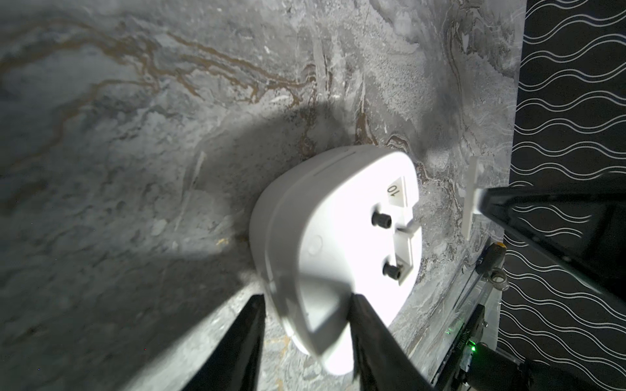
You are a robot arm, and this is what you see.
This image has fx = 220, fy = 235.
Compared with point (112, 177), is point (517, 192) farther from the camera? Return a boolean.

true

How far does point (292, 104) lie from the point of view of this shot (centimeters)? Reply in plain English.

Measured from the camera, point (292, 104) is 10.8 cm away.

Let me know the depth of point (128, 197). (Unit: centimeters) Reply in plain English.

By my estimate, point (128, 197) is 7.3 cm from the camera.

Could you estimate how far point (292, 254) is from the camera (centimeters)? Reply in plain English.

The distance from the camera to point (292, 254) is 7.3 cm.

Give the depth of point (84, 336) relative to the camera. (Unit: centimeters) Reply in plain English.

The camera depth at point (84, 336) is 7.0 cm.

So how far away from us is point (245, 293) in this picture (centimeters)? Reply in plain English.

The camera is separated from point (245, 293) by 10.4 cm.

